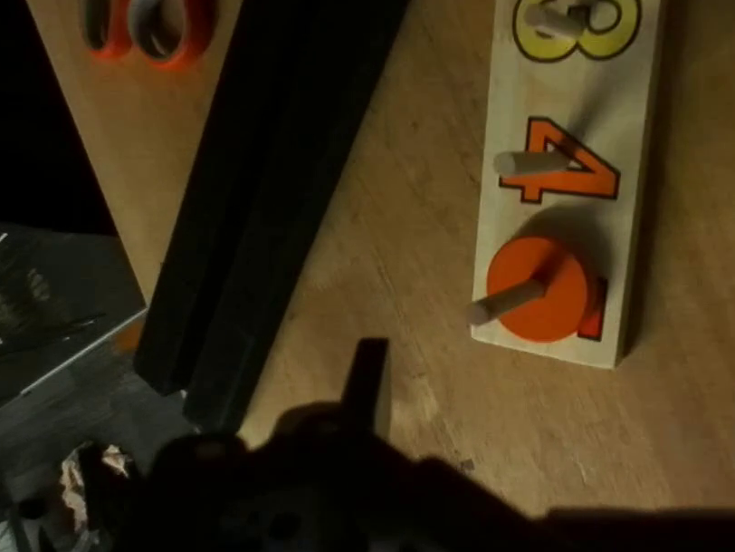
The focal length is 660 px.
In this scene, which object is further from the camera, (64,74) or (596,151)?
(64,74)

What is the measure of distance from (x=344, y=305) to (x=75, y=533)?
194.7 centimetres

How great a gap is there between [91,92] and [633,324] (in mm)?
297

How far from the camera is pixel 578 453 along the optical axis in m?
0.234

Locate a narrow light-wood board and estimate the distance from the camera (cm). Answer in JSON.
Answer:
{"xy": [520, 96], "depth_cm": 21.5}

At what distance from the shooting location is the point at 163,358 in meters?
0.344

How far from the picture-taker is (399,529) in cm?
8.9

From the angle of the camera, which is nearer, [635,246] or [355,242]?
[635,246]

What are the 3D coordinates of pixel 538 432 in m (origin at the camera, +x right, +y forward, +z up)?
(0.064, 0.243, -0.059)

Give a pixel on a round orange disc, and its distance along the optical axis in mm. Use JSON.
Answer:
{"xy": [538, 303], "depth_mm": 214}

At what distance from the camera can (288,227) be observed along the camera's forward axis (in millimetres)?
286

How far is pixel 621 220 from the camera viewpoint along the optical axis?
0.665ft

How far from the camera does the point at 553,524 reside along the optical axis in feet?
0.306

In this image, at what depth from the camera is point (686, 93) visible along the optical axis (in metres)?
0.194

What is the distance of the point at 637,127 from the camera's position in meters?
0.195

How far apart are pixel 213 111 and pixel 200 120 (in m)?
0.026

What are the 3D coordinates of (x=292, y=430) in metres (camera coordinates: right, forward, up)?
(-0.013, 0.117, -0.027)

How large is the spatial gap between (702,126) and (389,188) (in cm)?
11.9

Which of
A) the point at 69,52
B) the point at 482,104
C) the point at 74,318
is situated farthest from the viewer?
the point at 74,318
